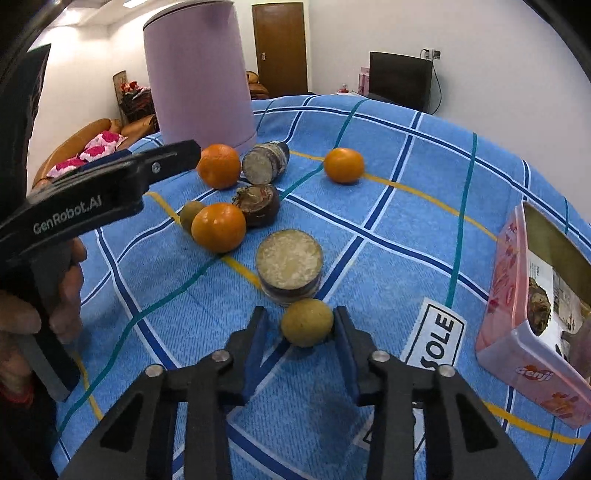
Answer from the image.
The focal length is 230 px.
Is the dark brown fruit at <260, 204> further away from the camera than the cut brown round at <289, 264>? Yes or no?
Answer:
Yes
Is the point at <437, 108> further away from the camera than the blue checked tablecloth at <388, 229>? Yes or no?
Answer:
Yes
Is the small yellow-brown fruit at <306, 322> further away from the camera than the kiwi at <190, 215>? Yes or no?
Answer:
No
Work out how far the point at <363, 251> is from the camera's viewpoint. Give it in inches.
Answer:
It's 6.2 inches away.
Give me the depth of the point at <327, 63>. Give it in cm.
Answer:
Its depth is about 246.5 centimeters.
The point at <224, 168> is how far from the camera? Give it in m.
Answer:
It's 0.200 meters away.
